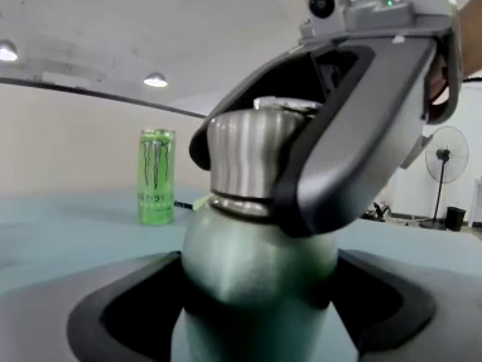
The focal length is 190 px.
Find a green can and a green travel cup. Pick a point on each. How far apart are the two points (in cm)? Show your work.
Green can: pixel (157, 175), depth ≈ 25.4 cm
Green travel cup: pixel (256, 302), depth ≈ 7.0 cm
Offset in the image plane ≈ 14.1 cm
Depth offset = 25.4 − 7.0 = 18.4 cm
Distance = √(offset in the image plane² + depth offset²) = √(14.1² + 18.4²) = 23.2 cm
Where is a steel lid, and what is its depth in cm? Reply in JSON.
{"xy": [247, 154], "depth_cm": 7.7}
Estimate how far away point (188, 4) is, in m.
2.867
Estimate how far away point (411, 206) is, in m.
2.528
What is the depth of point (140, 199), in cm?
25.3
